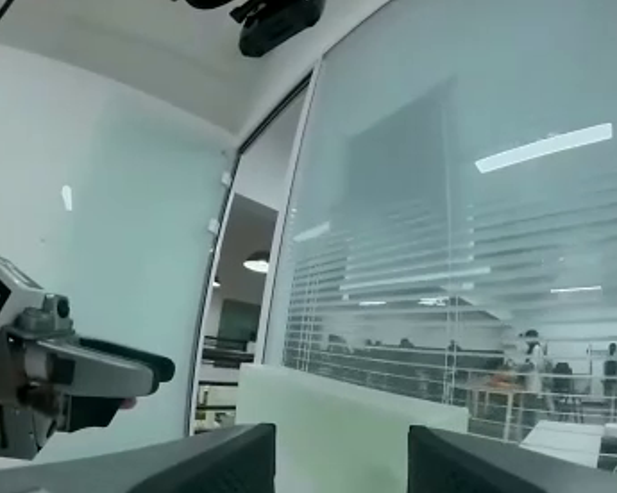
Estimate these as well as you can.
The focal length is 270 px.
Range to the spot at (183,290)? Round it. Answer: Maybe 57 inches.
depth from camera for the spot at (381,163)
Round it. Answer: The depth is 23 inches.
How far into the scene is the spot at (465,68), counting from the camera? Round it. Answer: Approximately 18 inches.
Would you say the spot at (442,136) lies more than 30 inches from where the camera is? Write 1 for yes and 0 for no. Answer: 0
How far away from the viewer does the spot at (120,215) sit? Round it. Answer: The camera is 53 inches from the spot at (120,215).
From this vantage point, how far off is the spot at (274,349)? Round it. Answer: 28 inches.
